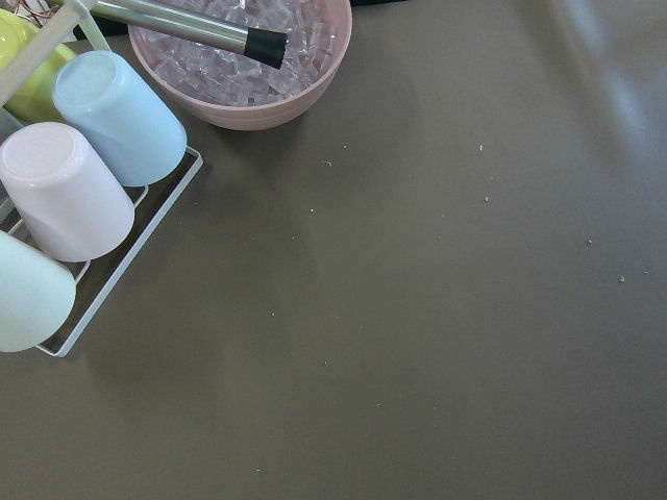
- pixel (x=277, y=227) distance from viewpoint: 47.7 centimeters.
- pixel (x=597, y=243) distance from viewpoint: 49.6 centimeters.
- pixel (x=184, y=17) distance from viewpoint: 42.1 centimeters.
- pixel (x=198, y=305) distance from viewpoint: 44.9 centimeters.
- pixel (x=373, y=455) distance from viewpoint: 42.2 centimeters.
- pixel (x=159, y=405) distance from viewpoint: 42.2 centimeters.
